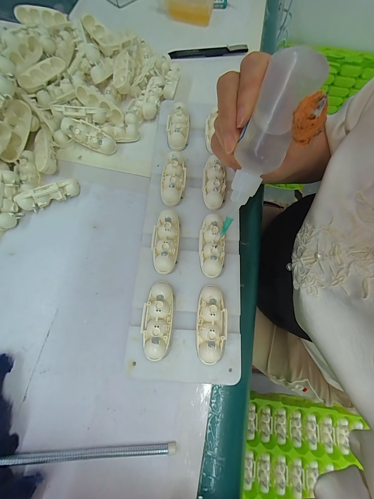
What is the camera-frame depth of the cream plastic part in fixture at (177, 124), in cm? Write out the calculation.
Edges: (179, 102), (175, 151)
Actual span parallel to the image plane ≈ 5.8 cm
Span in pixels = √((179 - 175)² + (151 - 102)²) = 49 px
Focal length ≈ 220 px
Distance = focal length · actual span / span in pixels = 220 · 5.8 / 49 = 26.0 cm
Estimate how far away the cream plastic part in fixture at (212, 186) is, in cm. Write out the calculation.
Edges: (214, 155), (214, 210)
Actual span parallel to the image plane ≈ 5.9 cm
Span in pixels = 210 - 155 = 55 px
Distance = focal length · actual span / span in pixels = 220 · 5.9 / 55 = 23.6 cm
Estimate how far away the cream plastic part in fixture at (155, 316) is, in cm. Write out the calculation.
Edges: (161, 282), (152, 361)
Actual span parallel to the image plane ≈ 6.9 cm
Span in pixels = √((161 - 152)² + (361 - 282)²) = 80 px
Distance = focal length · actual span / span in pixels = 220 · 6.9 / 80 = 19.0 cm
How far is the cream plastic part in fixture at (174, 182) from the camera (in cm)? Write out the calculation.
Edges: (176, 152), (170, 206)
Actual span parallel to the image plane ≈ 5.9 cm
Span in pixels = √((176 - 170)² + (206 - 152)²) = 54 px
Distance = focal length · actual span / span in pixels = 220 · 5.9 / 54 = 24.0 cm
